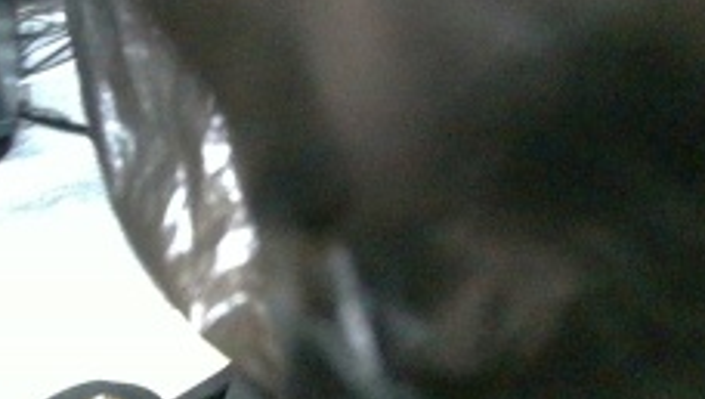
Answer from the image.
- depth of point [54, 221]
Use a full sentence.
- Point [54, 221] has a depth from the camera of 145 cm.
- Point [91, 184] — depth? Use a full sentence.
- The camera is separated from point [91, 184] by 154 cm.
- Distance of point [54, 221] relative to point [1, 283]? Use a full sentence.
- A straight line from point [1, 283] to point [54, 221] would be 18 cm long.
